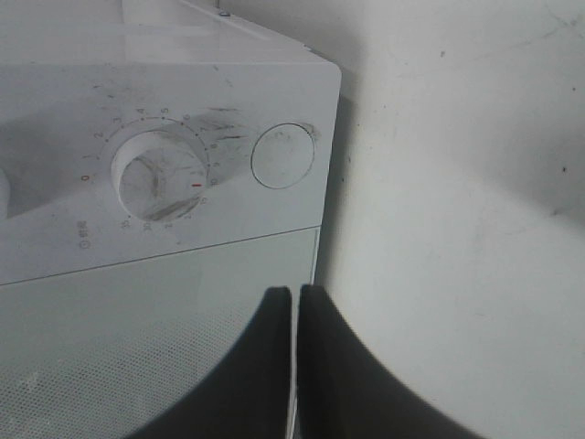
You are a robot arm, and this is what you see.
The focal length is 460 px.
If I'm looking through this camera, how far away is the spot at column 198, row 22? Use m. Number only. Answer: 0.302
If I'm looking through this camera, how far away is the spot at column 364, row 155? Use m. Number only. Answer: 0.247
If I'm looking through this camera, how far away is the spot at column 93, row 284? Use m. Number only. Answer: 0.217
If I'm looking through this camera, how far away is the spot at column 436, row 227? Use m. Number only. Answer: 0.204
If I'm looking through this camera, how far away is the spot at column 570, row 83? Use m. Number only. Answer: 0.143
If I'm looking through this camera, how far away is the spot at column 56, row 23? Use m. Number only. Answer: 0.241
